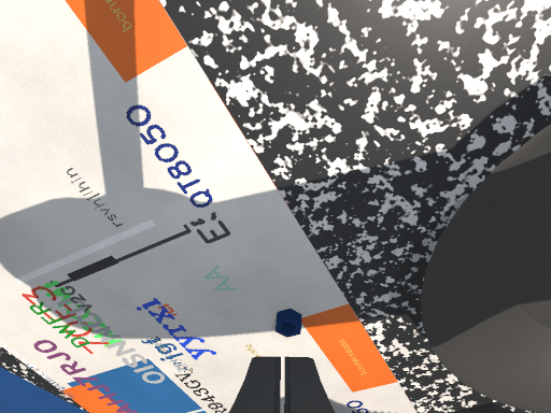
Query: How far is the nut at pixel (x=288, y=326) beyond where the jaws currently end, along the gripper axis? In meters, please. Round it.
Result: About 0.07 m.
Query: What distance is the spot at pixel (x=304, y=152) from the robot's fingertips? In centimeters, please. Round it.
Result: About 8 cm.
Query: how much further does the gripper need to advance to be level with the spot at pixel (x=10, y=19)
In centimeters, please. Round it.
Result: About 8 cm.
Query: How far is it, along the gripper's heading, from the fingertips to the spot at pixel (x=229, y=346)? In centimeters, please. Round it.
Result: About 7 cm.
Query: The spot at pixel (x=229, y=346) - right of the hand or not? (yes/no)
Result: No.
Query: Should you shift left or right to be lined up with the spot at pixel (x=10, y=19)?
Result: Left.
